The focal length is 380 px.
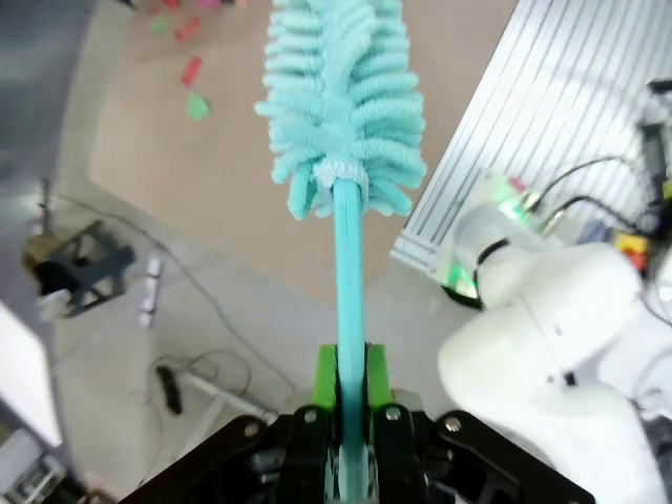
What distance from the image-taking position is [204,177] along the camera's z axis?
606mm

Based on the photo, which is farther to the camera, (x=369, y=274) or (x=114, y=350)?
(x=114, y=350)

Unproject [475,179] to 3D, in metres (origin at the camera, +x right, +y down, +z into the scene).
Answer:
(0.248, -0.147, 0.665)

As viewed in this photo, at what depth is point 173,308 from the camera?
5.979ft

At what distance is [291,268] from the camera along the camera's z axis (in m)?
0.64

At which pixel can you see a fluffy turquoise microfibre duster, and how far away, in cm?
(341, 100), 12.9 cm

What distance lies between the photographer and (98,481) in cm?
295.0

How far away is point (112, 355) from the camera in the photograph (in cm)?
207.1

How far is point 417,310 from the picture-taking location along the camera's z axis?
155.0 centimetres

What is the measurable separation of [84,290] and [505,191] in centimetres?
172.4

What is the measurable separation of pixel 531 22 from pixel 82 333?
8.944ft

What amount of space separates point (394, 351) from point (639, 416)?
109.9cm

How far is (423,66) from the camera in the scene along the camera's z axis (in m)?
0.49

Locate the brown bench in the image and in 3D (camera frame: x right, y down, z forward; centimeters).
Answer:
(232, 179), at (-17.7, -13.0, 59.8)

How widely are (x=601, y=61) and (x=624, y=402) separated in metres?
0.61

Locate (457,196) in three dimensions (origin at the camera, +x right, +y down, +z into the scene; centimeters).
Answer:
(21.8, -11.5, 68.4)

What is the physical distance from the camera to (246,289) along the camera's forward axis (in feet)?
5.58

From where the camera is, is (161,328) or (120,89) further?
(161,328)

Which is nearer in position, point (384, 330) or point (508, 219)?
point (508, 219)
